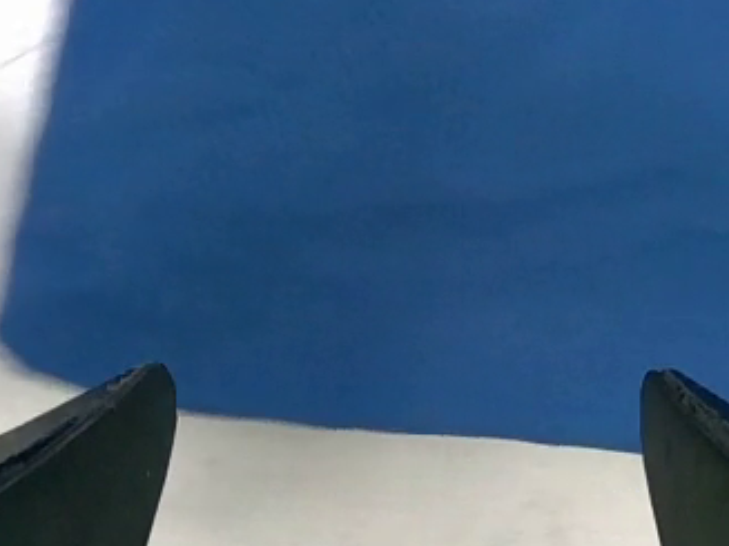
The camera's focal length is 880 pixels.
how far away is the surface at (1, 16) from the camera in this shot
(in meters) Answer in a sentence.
The surface at (1, 16) lies at roughly 0.249 meters from the camera.
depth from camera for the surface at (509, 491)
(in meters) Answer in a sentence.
The estimated depth of the surface at (509, 491) from the camera is 0.333 meters.
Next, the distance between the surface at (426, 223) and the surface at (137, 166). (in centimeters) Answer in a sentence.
The vector from the surface at (426, 223) to the surface at (137, 166) has a length of 8.6 centimeters.
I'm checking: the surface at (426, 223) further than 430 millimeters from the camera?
No
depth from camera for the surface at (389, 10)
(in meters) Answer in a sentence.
From the lens, the surface at (389, 10) is about 0.254 meters away.
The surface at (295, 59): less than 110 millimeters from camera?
No
